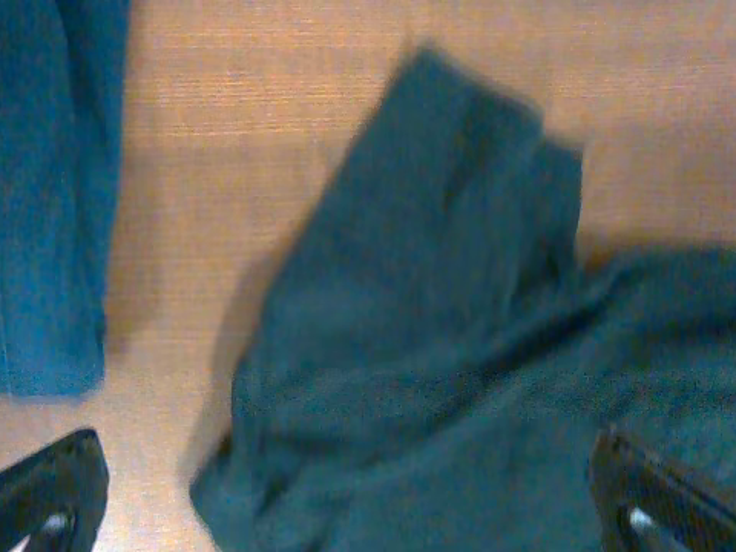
Prompt: Work out how far the point at column 699, row 129 is from the camera's viewpoint.
Options: 0.120 meters | 0.284 meters | 0.185 meters | 0.438 meters
Response: 0.284 meters

Prompt: The point at column 328, row 439 — depth?
Options: 0.153 meters | 0.263 meters | 0.089 meters | 0.052 meters
Response: 0.263 meters

Prompt: Distance from the point at column 328, row 439 to the point at column 699, row 129?
Options: 0.377 meters | 0.192 meters | 0.137 meters | 0.269 meters
Response: 0.269 meters

Prompt: What depth does the camera see the point at column 48, row 480 at?
Options: 0.110 meters | 0.160 meters | 0.076 meters | 0.233 meters
Response: 0.076 meters

Prompt: How far does the point at column 387, row 121 sit from the point at column 42, row 62?
Options: 0.257 meters | 0.157 meters | 0.420 meters
Response: 0.157 meters

Prompt: Calculate the distance from the point at column 400, row 109 to the point at column 48, row 480.
Options: 0.499 meters | 0.107 meters | 0.232 meters | 1.076 meters
Response: 0.232 meters

Prompt: Pick the nearer of the point at column 387, row 121 and the point at column 42, row 62.
Options: the point at column 42, row 62 | the point at column 387, row 121
Response: the point at column 42, row 62

